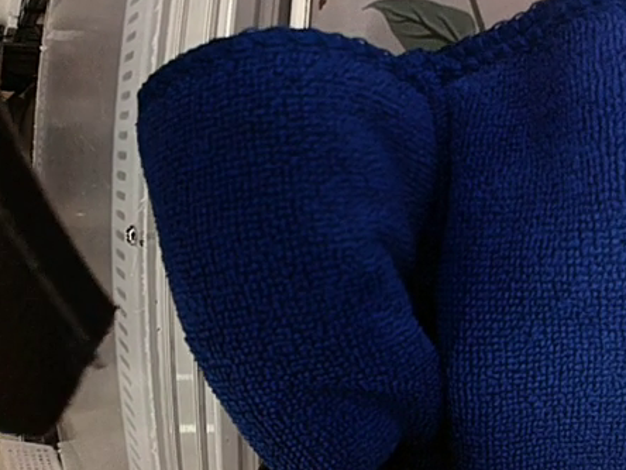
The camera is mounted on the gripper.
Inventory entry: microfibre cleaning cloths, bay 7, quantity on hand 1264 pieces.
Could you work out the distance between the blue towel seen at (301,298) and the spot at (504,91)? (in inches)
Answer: About 2.0 in.
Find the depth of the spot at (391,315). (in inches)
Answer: About 2.8 in.
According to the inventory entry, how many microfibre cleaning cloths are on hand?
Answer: There are 1264 pieces on hand.
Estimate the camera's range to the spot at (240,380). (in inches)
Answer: About 2.7 in.
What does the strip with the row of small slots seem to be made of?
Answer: It seems to be made of metal or hard plastic.
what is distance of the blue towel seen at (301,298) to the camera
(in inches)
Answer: About 2.6 in.
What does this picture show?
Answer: A close-up of dark blue textured cloth in front of pale metal-looking rails, with a dark gripper part at the left edge and a leaf design near the top.
